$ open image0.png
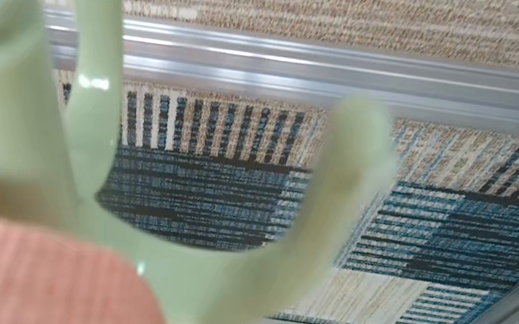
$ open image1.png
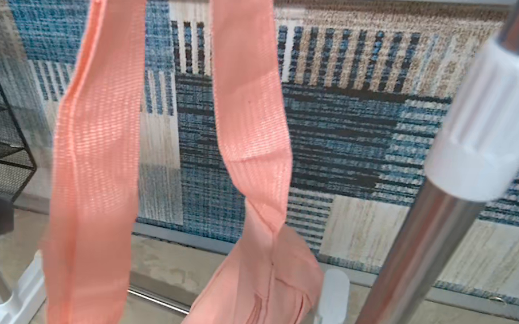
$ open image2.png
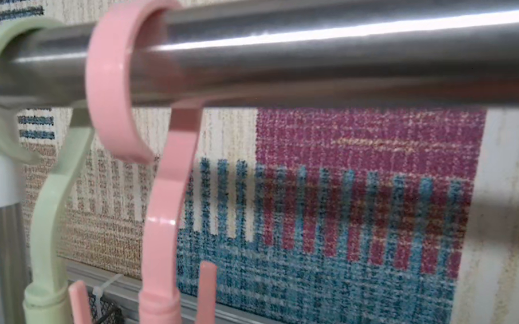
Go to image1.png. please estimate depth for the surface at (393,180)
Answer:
Approximately 20.6 in
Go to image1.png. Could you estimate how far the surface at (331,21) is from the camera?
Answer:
Approximately 16.5 in
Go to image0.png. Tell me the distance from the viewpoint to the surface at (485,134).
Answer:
Approximately 15.8 in
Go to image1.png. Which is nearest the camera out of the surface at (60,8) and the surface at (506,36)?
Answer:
The surface at (506,36)
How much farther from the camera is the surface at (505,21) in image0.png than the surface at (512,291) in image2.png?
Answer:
1.8 in
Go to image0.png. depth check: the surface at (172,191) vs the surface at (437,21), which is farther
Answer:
The surface at (172,191)
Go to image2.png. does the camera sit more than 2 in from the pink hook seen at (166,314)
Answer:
Yes
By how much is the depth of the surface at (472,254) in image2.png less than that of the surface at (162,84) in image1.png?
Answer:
8.1 in
